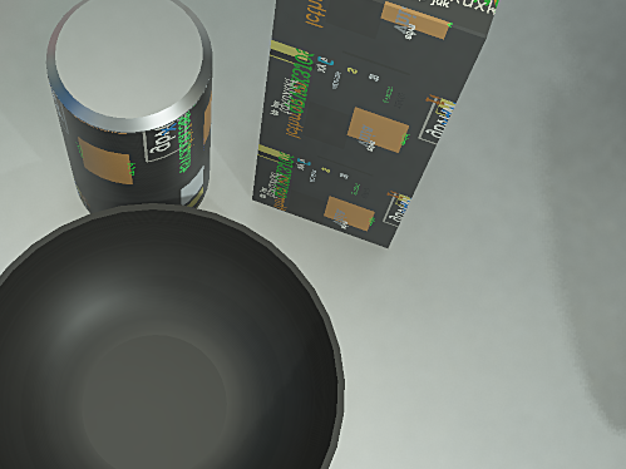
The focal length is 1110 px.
Input: Compute the depth of the bowl at 149,390 in camera coordinates.
Options: 20 in | 37 in | 68 in | 126 in
Output: 20 in
Input: Can you measure the box at 383,18 to the bowl at 149,390?
Options: 9 in | 6 in | 13 in
Output: 9 in
Input: At what distance from the camera does the can at 133,98 appear?
Options: 17 in | 35 in
Output: 17 in
